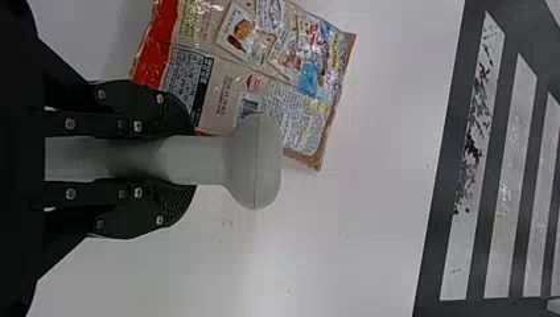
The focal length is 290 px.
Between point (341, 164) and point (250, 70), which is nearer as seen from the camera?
point (250, 70)

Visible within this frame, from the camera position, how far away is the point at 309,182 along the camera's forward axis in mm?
358

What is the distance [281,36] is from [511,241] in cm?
338.5

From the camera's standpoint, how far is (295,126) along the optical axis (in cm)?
29.3

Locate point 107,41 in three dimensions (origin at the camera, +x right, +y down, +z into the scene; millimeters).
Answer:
(-148, -97, 238)

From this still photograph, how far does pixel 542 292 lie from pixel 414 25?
13.939 ft

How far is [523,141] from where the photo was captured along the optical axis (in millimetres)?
2803

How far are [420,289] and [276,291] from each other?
75.32 inches

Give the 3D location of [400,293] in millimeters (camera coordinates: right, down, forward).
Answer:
(193, 227, 474)

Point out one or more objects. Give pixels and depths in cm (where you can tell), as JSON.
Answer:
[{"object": "scanner", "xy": [255, 164]}, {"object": "snack bag", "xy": [281, 82], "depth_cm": 27.8}, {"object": "barcode", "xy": [248, 107]}]

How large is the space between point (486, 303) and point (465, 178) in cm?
119.2

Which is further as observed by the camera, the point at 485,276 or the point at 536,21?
the point at 536,21

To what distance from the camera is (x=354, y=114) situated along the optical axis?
401mm

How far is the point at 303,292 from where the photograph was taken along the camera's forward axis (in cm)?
35.8

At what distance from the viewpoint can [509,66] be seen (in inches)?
100.61

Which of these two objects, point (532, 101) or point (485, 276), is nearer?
point (485, 276)

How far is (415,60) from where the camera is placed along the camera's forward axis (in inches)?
18.93

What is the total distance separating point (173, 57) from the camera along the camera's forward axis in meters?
0.235
